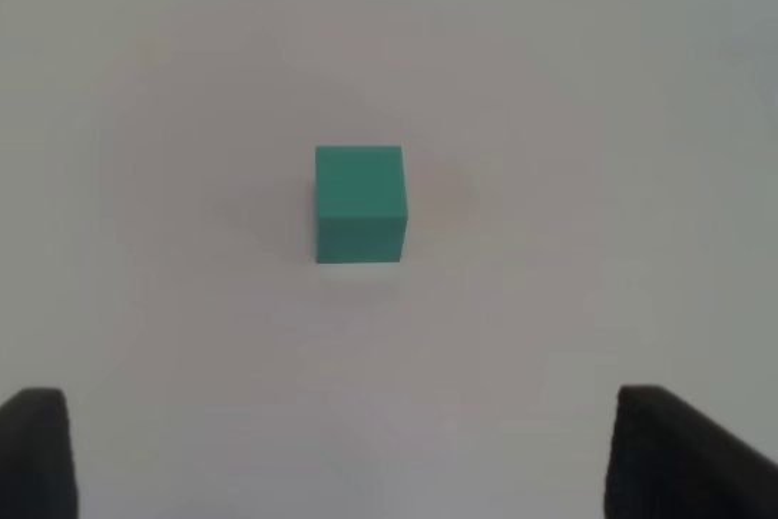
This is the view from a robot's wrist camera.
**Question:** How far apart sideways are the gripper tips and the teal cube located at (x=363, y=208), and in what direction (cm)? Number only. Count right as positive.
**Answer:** +1.3

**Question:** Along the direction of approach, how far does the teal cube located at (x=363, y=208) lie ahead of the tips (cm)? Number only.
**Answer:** 22.6

